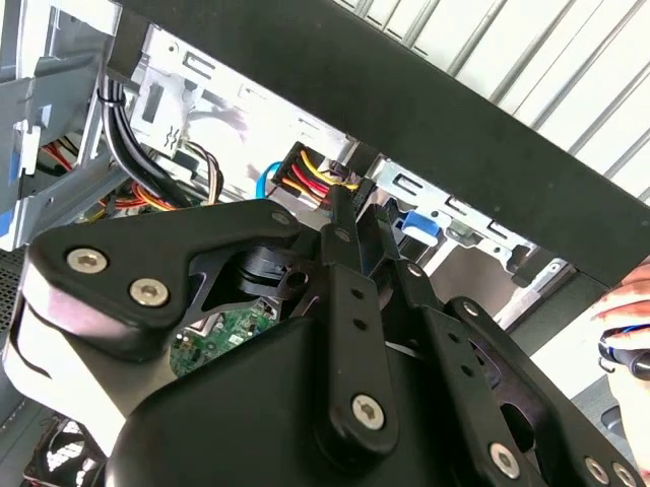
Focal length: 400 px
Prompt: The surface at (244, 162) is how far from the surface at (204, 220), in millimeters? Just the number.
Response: 253

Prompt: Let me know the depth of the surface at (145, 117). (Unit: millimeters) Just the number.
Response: 264

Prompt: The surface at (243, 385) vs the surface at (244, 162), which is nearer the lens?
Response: surface at (243, 385)

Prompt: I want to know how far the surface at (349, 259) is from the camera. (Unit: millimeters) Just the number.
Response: 118

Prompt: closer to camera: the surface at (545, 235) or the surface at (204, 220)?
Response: surface at (204, 220)

